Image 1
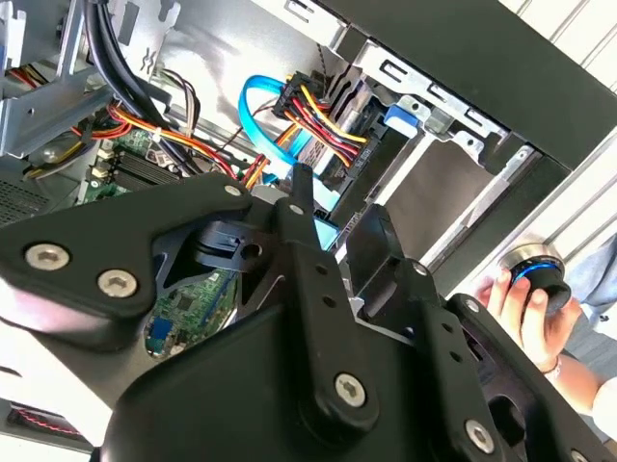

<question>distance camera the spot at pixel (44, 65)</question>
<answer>roughly 28.5 cm</answer>
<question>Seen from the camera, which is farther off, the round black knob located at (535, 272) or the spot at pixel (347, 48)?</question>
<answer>the round black knob located at (535, 272)</answer>
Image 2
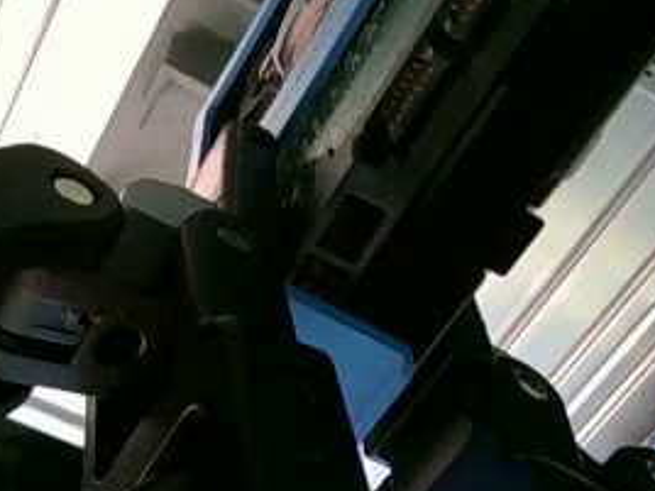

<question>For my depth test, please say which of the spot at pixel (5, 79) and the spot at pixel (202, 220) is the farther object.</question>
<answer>the spot at pixel (5, 79)</answer>
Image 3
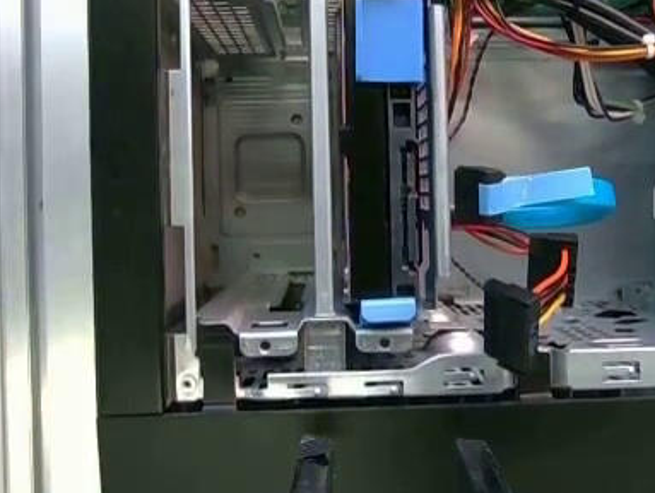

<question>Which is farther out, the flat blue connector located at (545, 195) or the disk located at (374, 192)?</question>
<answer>the disk</answer>
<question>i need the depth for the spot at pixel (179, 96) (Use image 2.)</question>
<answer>roughly 46.3 cm</answer>
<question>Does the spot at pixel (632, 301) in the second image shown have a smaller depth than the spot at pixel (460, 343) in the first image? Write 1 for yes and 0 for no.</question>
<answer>0</answer>
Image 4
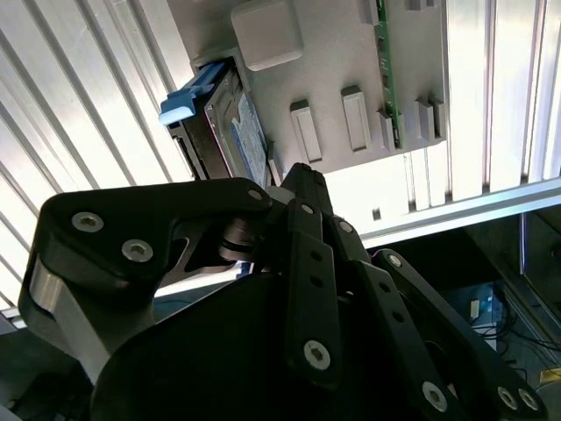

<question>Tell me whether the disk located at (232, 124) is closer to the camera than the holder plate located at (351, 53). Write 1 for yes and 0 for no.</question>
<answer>1</answer>
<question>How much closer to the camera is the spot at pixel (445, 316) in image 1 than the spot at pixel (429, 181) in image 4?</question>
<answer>26.2 cm</answer>
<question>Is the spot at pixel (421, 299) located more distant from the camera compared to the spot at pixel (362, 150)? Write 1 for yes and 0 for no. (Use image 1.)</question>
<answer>0</answer>
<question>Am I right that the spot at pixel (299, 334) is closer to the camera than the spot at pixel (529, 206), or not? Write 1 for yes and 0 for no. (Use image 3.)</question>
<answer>0</answer>
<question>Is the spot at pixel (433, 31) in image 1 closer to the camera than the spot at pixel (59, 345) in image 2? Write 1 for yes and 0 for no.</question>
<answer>0</answer>
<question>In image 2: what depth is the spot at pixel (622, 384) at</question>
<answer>roughly 57.4 cm</answer>
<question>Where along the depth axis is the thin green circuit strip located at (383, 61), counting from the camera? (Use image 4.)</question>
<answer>roughly 28.2 cm</answer>
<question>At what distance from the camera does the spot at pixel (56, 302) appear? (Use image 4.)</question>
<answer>roughly 7.7 cm</answer>
